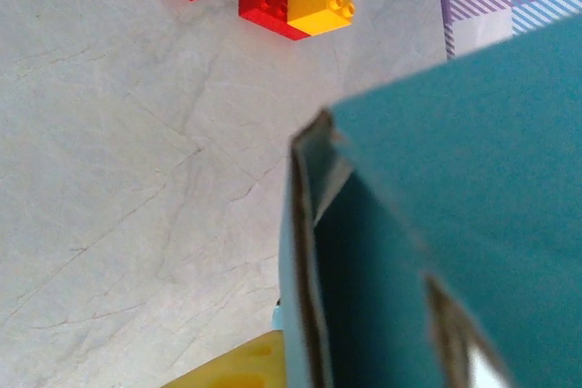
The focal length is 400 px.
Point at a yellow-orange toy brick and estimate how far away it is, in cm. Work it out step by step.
Pixel: (321, 8)
Endpoints: (288, 0), (352, 0)
Apparent span = 352 - 288 = 64 px
True span: about 4.7 cm
Distance from the camera = focal length * true span / apparent span = 400 * 4.7 / 64 = 29.4 cm
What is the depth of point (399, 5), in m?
0.473
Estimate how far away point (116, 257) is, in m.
0.229
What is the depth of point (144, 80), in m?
0.237
